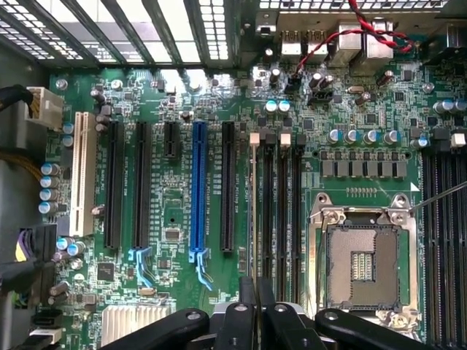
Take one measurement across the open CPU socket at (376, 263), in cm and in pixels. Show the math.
Real size: about 7.7 cm
Edge pixels: (308, 263), (417, 264)
Size in the image = sqrt((417 - 308)^2 + (264 - 263)^2) = 109 px
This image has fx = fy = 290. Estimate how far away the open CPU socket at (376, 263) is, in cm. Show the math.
Distance from the camera = focal length * real size / size in the image = 290 * 7.7 / 109 = 20.5 cm
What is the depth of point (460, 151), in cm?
19.3
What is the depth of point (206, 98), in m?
0.212
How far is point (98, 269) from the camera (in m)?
0.204
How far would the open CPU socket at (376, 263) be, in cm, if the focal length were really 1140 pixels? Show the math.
Distance from the camera = focal length * real size / size in the image = 1140 * 7.7 / 109 = 80.5 cm
